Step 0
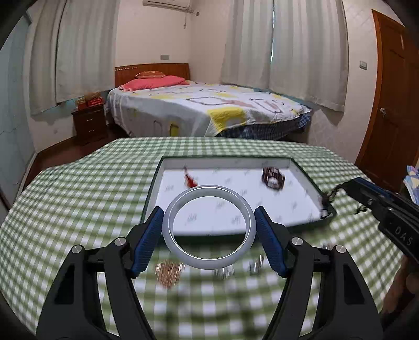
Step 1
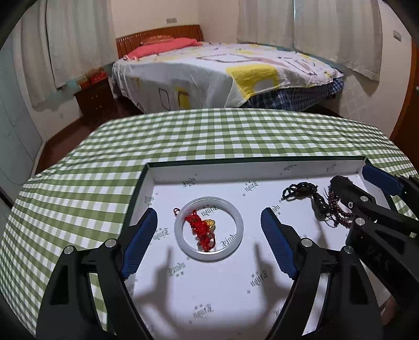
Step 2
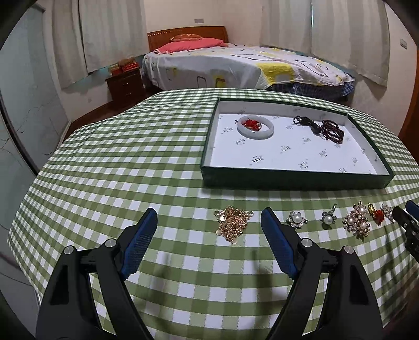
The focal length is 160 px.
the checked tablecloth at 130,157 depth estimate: 10.3 inches
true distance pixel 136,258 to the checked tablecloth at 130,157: 8.8 inches
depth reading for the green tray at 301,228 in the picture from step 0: 8.6 inches
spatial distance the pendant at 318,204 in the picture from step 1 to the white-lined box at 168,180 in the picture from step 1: 7.5 inches
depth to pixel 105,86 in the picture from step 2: 69.7 inches
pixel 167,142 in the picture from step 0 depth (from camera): 22.2 inches
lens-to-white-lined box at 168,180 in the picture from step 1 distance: 8.1 inches
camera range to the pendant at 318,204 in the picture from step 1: 6.1 inches
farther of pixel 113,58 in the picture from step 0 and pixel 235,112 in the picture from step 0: Pixel 113,58 in the picture from step 0
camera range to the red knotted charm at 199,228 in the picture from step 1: 5.8 inches
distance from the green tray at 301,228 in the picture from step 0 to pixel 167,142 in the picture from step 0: 19.5 inches
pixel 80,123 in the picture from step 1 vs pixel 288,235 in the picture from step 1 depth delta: 62.5 inches
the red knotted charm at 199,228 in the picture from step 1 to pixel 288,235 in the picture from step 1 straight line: 3.5 inches
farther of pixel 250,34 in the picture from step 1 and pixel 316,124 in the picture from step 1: Pixel 250,34 in the picture from step 1
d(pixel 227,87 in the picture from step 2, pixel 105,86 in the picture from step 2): 82.8 inches
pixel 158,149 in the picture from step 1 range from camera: 10.8 inches
